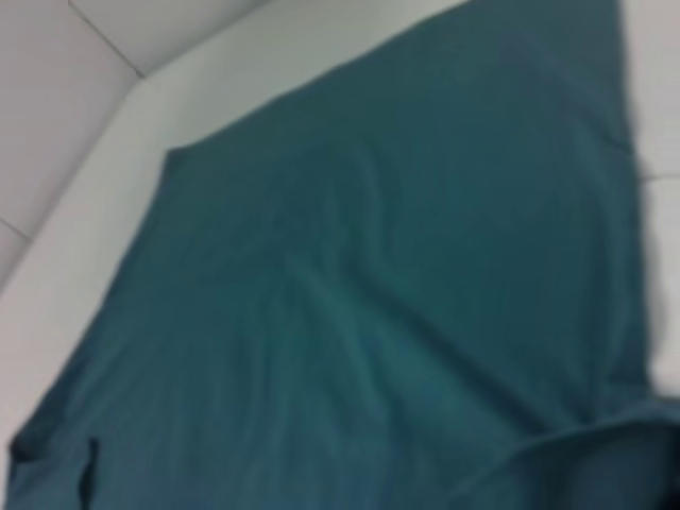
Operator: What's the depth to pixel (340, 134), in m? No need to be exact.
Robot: about 0.58 metres
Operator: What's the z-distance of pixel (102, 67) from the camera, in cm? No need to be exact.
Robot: about 110 centimetres
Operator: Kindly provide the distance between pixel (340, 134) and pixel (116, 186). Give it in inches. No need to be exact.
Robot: about 17 inches
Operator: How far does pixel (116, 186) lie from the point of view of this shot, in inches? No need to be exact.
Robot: about 34 inches
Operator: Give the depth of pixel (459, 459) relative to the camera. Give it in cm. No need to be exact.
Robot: about 30 centimetres
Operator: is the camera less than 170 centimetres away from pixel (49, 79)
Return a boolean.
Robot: true
